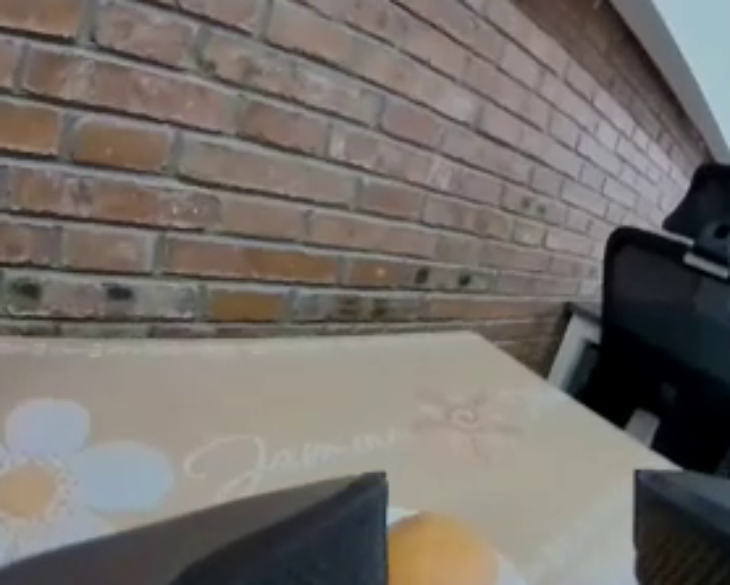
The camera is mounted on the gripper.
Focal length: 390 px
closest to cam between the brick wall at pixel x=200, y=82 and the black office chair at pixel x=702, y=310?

brick wall

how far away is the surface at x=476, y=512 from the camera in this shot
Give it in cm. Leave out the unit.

26.8

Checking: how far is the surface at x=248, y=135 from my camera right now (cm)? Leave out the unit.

49.6

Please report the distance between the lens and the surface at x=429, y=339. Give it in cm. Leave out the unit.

55.5

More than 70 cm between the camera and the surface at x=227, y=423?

No

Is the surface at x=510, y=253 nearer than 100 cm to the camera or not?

Yes

